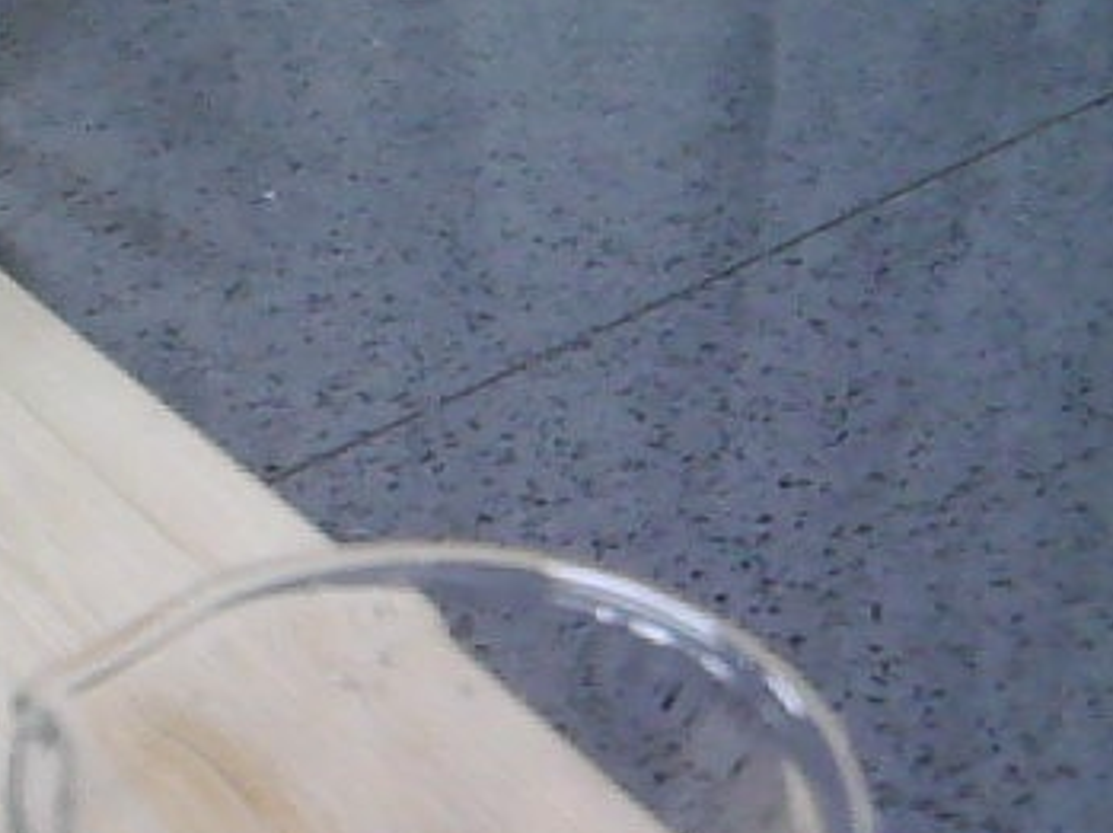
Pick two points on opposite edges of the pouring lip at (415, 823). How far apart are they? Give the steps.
True size ≈ 10.0 cm
Opposite edges: (11, 823), (875, 823)
Size in the image = 875 − 11 = 864 px
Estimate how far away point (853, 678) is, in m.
0.210
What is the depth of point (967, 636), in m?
0.215
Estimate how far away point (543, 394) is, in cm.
27.3
